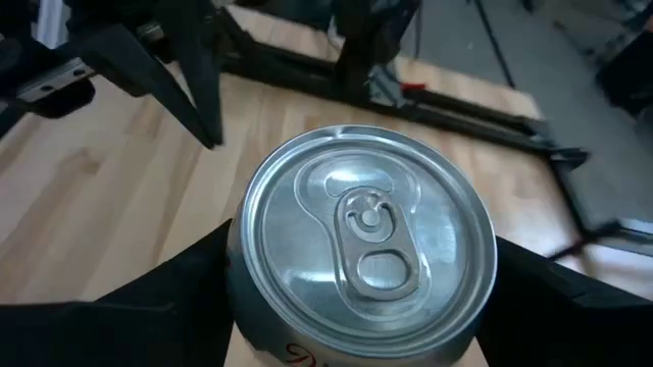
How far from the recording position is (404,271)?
7.5cm

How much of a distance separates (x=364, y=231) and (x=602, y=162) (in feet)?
8.960

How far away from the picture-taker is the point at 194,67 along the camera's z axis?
6.97 inches

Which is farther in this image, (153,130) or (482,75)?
(482,75)

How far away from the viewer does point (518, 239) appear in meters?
0.443

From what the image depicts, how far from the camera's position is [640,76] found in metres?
2.578

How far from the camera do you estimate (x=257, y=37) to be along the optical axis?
0.547 meters

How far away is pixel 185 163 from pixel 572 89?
3.237 metres

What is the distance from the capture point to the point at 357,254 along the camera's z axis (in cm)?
7.4

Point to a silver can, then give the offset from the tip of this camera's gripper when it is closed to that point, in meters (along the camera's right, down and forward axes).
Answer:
(372, 234), offset (0.001, -0.006, -0.031)

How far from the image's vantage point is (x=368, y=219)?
0.256 ft

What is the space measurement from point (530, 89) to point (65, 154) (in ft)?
9.399

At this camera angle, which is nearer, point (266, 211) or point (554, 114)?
point (266, 211)

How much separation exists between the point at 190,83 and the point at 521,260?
0.561 ft

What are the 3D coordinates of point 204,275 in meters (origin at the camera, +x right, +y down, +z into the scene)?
(-0.026, 0.020, 0.070)

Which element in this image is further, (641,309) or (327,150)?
(327,150)

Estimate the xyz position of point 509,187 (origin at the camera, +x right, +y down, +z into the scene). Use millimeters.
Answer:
(282, 10, 500)

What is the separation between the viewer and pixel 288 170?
0.084 metres
